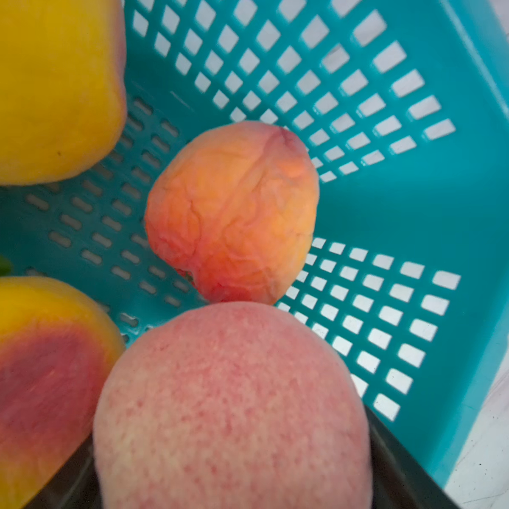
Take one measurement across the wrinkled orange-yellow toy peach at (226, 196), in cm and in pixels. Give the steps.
True size ≈ 5.8 cm
Opposite edges: (177, 155), (304, 261)
Size in pixels = √((304 - 177)² + (261 - 155)²) = 165 px
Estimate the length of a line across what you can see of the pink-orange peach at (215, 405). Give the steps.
True size ≈ 6.4 cm
Opposite edges: (98, 405), (362, 405)
Size in pixels = 362 - 98 = 264 px
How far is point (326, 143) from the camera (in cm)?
13.0
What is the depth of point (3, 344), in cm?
7.6
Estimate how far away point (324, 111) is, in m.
0.117
